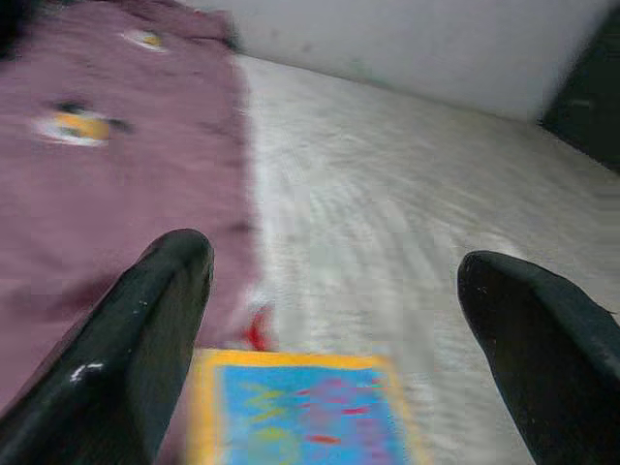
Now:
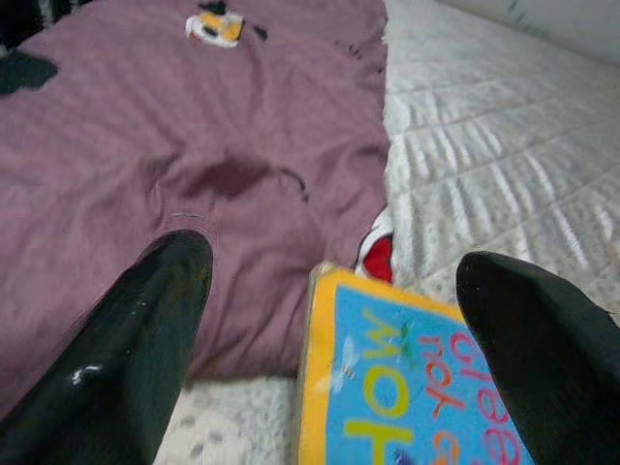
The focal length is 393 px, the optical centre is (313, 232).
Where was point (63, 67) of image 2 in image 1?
out of view
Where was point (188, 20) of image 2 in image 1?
[46, 125]
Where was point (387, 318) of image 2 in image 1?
[271, 384]
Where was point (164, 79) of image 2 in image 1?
[22, 194]
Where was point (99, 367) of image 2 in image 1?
on the gripper
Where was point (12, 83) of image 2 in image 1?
out of view
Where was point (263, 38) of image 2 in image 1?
[126, 131]
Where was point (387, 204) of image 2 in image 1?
[263, 275]
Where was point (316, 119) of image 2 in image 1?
[186, 206]
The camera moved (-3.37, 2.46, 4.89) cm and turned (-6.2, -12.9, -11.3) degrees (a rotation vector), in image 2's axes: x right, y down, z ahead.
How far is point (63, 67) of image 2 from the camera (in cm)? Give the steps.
Same point in image 1: out of view, so can't triangulate
Depth by eye ~ 39.1 cm
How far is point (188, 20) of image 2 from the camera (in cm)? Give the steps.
Same point in image 1: (46, 125)
Lens distortion: small
Without the rotation = (46, 125) rotated by (6.2, 12.9, 11.3) degrees = (179, 53)
Shift in y = 53 - 20 = 33 px
Pixels from centre = 53 - 232 = -179 px
Depth = (focal length * move down - pixels from centre * move ahead) / shift = (393 * 2.46 - (-179) * 4.89) / 33 = (966.78 - (-875.31)) / 33 = 1842.09 / 33 = 55.8 cm
